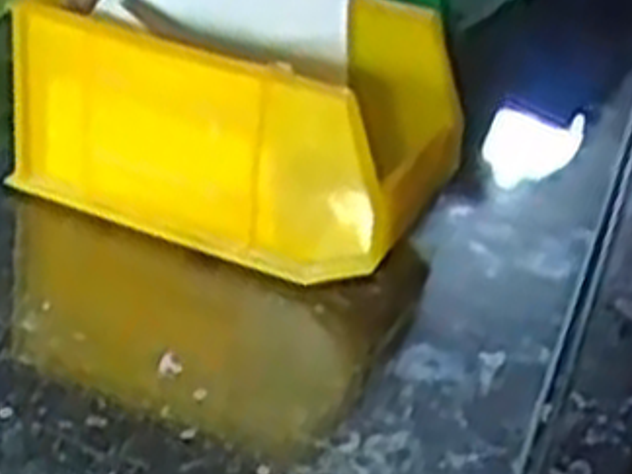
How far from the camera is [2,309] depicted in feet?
1.876

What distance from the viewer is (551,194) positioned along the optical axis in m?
0.695

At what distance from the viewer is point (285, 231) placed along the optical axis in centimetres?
60.5

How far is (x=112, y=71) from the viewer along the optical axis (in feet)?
1.944

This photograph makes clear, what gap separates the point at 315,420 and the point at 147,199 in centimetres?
13.7

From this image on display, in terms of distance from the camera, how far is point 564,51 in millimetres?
896

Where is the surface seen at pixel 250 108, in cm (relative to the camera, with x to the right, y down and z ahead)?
(-2.5, -4.9, 57.8)

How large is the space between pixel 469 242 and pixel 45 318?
18.8 centimetres

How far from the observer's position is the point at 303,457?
20.40 inches

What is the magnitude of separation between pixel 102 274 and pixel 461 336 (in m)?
0.152

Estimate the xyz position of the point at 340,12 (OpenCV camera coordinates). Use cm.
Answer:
(1.0, -9.3, 63.9)

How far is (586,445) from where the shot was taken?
1.785ft

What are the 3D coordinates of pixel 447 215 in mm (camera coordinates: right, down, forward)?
(57, -9, 667)

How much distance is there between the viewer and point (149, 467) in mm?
504

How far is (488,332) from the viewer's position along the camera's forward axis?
593 mm

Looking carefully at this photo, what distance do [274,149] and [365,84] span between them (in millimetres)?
94

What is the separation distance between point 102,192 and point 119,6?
0.253 feet

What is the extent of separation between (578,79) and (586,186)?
0.241 metres
